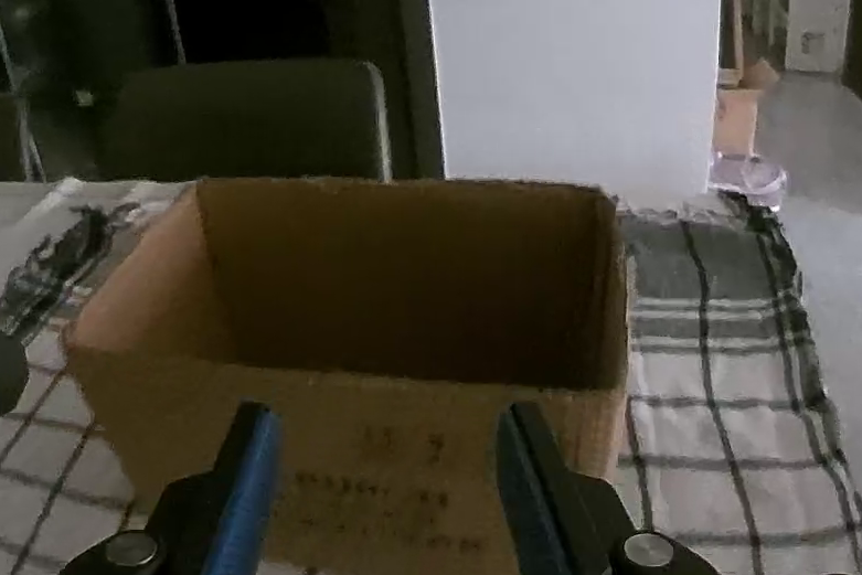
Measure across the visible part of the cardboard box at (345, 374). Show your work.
True span ≈ 20.0 cm
Edge pixels: (338, 572), (352, 181)
Apparent span = sqrt((352 - 338)^2 + (572 - 181)^2) = 391 px
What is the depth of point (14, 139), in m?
0.853
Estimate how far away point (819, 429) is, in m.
0.339
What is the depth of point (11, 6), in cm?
171.9
